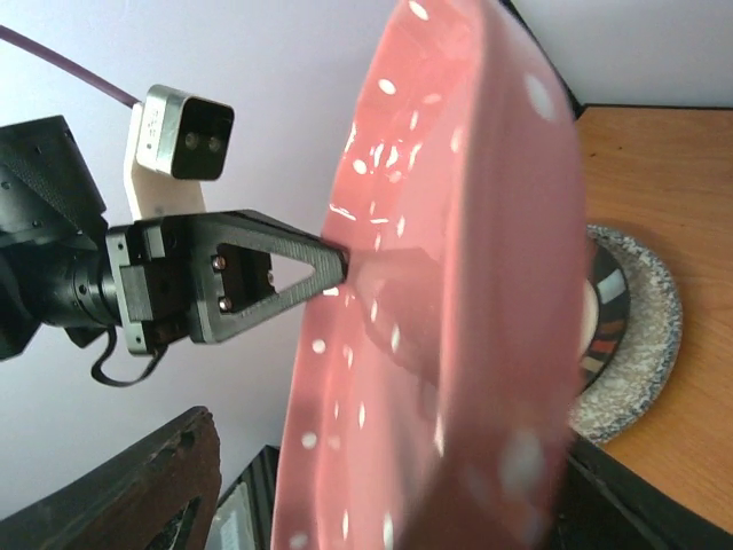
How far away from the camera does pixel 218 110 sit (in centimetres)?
23.3

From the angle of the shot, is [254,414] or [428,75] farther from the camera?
[254,414]

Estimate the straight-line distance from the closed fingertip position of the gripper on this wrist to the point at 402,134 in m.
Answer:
0.13

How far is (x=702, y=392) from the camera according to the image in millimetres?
346

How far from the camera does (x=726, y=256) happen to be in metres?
0.39

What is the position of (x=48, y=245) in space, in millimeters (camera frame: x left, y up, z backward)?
(189, 16, -264)

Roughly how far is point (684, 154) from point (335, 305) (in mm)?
461

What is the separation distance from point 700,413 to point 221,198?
0.56 m

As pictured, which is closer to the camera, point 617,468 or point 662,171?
point 617,468

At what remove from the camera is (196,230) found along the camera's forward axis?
0.22m

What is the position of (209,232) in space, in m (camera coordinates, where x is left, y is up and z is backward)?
(0.077, 0.020, -0.221)

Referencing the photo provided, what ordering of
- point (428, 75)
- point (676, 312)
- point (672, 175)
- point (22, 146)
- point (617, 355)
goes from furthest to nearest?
point (672, 175) → point (617, 355) → point (676, 312) → point (22, 146) → point (428, 75)

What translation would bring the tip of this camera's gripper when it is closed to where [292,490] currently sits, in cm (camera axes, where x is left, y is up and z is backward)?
(3.2, -5.8, -9.0)

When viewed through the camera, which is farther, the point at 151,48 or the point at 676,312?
the point at 151,48

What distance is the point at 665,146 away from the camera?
49.9cm

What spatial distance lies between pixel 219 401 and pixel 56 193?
20.61 inches

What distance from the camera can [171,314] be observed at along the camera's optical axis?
0.23 m

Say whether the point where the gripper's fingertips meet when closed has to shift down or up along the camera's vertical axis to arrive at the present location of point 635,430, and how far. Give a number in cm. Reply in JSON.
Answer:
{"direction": "down", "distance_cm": 9.7}

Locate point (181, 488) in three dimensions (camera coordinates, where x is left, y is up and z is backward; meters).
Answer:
(0.032, -0.037, -0.077)

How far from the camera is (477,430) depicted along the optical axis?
2.44 inches

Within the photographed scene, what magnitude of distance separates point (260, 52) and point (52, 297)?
1.349 feet

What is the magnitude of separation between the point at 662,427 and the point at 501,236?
37.9 centimetres

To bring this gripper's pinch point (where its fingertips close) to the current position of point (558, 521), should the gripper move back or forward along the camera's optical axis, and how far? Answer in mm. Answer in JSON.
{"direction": "back", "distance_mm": 27}

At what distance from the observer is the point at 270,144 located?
0.59 meters

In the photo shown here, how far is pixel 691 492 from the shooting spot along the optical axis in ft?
1.04

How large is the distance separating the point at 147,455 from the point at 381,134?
158mm

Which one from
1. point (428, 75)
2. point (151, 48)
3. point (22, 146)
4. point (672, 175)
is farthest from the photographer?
point (151, 48)
